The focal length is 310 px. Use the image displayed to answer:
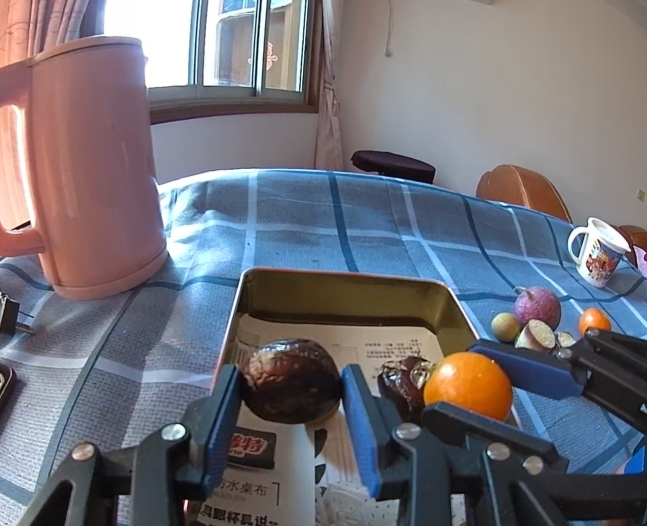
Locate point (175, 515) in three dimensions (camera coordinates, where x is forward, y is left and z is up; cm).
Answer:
(4.2, 2.9, -5.1)

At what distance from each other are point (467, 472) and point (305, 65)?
242.5cm

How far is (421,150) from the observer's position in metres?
2.333

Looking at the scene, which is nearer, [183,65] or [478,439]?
[478,439]

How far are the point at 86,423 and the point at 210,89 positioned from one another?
150.0 centimetres

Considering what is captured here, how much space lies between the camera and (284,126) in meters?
1.862

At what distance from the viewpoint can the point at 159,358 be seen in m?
0.177

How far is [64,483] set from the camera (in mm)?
39

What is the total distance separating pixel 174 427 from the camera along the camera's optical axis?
0.069 m

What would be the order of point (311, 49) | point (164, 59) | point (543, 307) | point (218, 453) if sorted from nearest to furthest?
point (218, 453) → point (543, 307) → point (164, 59) → point (311, 49)

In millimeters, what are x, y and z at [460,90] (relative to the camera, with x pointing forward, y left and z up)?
(1998, -1105, 1367)

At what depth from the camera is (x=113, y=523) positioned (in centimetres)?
4.3

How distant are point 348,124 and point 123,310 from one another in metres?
2.565

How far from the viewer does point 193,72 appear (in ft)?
3.658

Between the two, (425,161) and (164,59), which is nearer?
(164,59)

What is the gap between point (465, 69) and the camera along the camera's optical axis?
74.86 inches

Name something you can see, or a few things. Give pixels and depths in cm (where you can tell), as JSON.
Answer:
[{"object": "pink kettle", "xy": [81, 171], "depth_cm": 18.4}, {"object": "orange", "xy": [469, 391], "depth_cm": 10.2}, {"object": "dark brown wrinkled fruit", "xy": [292, 386], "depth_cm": 10.2}, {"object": "mug", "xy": [598, 251]}, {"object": "metal tin tray", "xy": [350, 289], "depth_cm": 22.0}]

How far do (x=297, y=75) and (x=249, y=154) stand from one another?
2.958 ft
